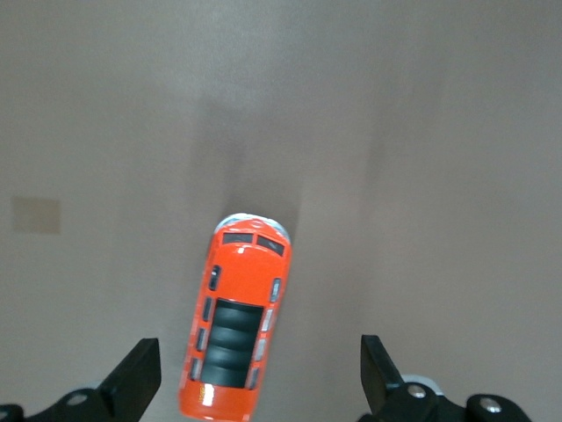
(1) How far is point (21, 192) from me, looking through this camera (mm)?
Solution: It's about 217mm away.
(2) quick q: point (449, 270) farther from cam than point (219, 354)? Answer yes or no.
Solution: Yes
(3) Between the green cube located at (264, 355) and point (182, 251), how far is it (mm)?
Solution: I can't answer that: there isn't a green cube in the photo.
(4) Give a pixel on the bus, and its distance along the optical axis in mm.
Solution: (237, 318), 187mm
